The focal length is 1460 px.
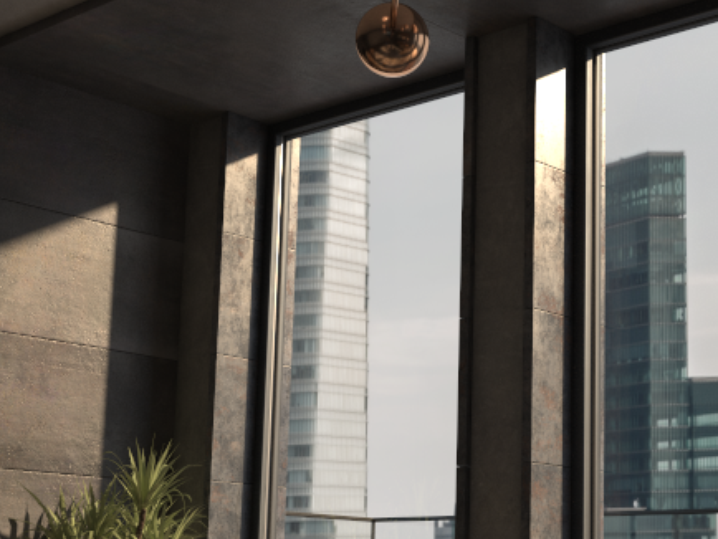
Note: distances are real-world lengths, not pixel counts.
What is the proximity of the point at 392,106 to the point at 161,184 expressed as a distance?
49.8 inches

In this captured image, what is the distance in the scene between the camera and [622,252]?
577 cm

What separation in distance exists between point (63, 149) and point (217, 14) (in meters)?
1.28

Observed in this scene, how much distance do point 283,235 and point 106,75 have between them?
114 centimetres

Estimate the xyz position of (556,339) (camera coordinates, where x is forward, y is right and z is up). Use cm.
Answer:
(574, 78, -28)

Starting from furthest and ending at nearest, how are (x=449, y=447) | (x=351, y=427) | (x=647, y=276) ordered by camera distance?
1. (x=351, y=427)
2. (x=449, y=447)
3. (x=647, y=276)

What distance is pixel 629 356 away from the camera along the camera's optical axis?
222 inches

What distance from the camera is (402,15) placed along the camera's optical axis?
12.3ft

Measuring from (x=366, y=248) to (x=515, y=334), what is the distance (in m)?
1.28

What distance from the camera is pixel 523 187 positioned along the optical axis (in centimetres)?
584

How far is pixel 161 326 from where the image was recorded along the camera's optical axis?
720cm

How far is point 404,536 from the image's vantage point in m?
6.32

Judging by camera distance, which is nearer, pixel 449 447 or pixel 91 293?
pixel 449 447

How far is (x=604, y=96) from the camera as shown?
235 inches

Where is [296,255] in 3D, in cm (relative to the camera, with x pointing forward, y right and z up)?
(716, -30, 6)

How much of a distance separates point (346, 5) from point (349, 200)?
49.9 inches

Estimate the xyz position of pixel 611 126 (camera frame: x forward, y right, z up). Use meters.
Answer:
(5.92, 1.03, 0.58)

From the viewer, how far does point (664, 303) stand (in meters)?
5.58

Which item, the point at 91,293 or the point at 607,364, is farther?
the point at 91,293

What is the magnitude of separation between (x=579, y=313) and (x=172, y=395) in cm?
230

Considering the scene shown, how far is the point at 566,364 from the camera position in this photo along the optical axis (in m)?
5.76

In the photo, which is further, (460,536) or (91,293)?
(91,293)

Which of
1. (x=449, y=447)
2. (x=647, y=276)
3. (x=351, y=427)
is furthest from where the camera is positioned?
(x=351, y=427)
